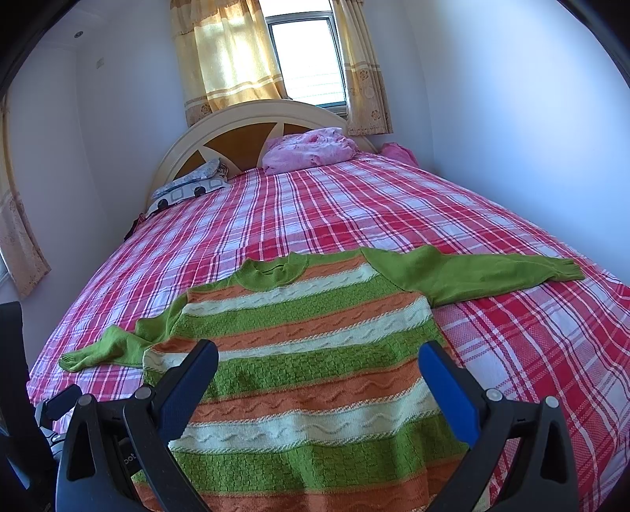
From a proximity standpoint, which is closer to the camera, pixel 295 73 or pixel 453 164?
pixel 295 73

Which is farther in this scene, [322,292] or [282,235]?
[282,235]

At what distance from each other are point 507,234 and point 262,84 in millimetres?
1831

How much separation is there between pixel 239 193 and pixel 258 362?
3.383 ft

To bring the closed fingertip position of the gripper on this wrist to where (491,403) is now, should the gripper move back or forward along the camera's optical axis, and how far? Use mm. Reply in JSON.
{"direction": "back", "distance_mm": 71}

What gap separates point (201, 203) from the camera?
3.816 ft

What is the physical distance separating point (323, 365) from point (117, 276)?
807 mm

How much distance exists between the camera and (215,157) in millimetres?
1566

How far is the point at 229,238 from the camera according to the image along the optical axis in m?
0.662

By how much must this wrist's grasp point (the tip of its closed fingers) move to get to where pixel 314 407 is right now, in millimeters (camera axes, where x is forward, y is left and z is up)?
(83, 4, -98)

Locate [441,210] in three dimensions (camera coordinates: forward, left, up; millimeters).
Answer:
(565, -327, 159)

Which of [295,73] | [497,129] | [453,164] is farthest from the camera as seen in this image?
[453,164]

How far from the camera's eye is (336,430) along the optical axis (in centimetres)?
18.7

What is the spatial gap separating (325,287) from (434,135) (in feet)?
6.929

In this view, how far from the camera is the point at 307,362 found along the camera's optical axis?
248 mm

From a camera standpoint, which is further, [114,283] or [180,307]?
[114,283]

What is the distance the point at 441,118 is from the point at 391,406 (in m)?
2.188

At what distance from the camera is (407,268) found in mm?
375

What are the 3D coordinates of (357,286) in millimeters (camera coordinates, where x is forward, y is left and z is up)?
(379, -63, -25)

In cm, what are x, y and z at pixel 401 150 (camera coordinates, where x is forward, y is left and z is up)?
(154.3, -61.6, 87.8)

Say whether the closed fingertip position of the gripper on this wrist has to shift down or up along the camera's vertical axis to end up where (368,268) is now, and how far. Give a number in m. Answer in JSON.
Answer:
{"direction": "up", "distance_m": 0.041}

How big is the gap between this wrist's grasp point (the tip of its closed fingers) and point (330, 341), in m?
0.173

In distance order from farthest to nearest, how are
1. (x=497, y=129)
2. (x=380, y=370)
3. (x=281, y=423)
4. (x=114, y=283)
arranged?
(x=497, y=129) → (x=114, y=283) → (x=380, y=370) → (x=281, y=423)

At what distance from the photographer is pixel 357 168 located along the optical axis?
1109 mm

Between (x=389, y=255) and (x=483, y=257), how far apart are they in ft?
0.610

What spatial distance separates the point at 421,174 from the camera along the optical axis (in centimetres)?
90.8

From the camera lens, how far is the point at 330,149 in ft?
4.224
